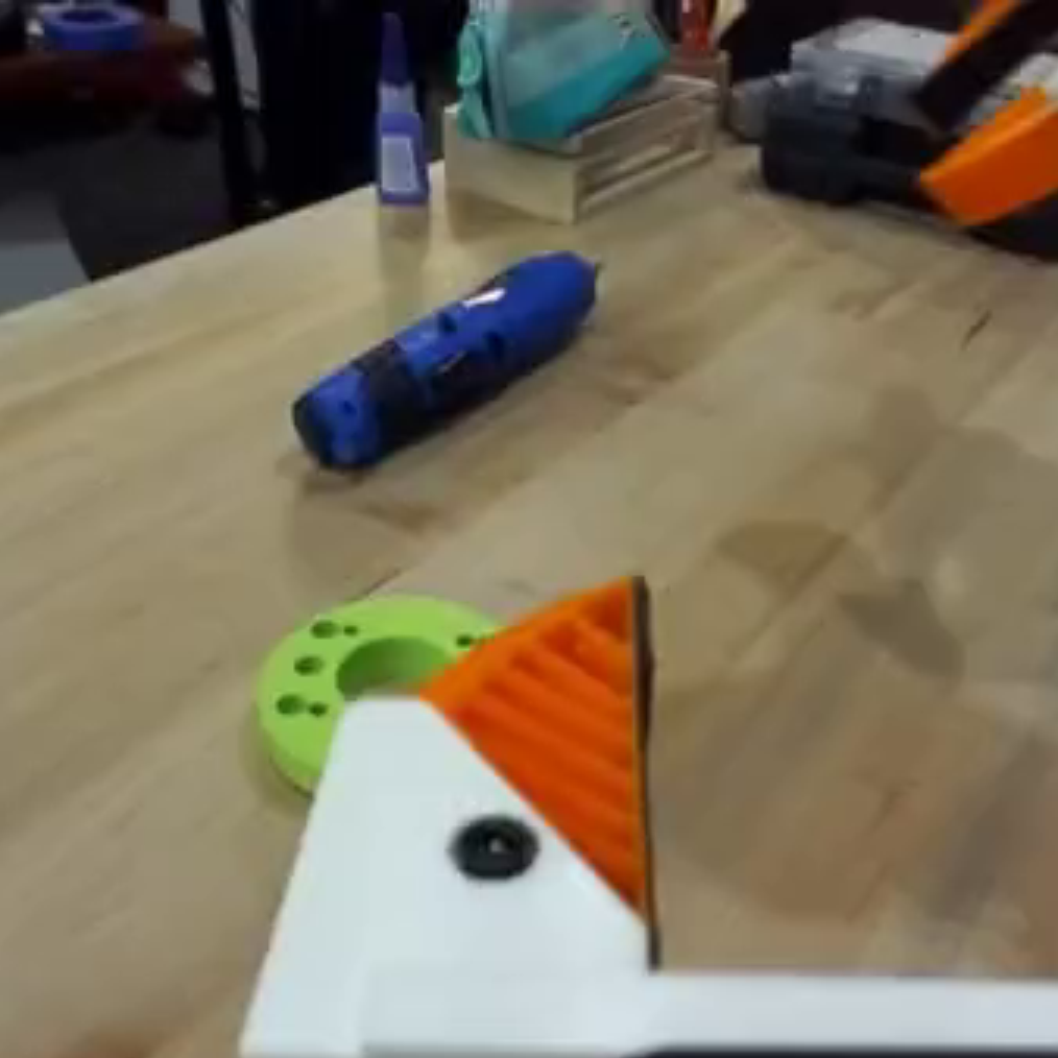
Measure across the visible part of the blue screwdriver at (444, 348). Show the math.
Real span ≈ 4.6 cm
Edge pixels: (426, 316), (476, 403)
Apparent span = sqrt((476 - 426)^2 + (403 - 316)^2) = 100 px
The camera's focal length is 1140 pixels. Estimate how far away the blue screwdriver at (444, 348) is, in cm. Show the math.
Depth = focal length * real span / apparent span = 1140 * 4.6 / 100 = 52.4 cm
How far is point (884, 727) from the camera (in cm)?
41.0
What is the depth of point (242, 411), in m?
0.553
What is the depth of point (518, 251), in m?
0.727
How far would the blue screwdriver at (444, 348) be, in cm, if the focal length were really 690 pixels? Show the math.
Depth = focal length * real span / apparent span = 690 * 4.6 / 100 = 31.7 cm
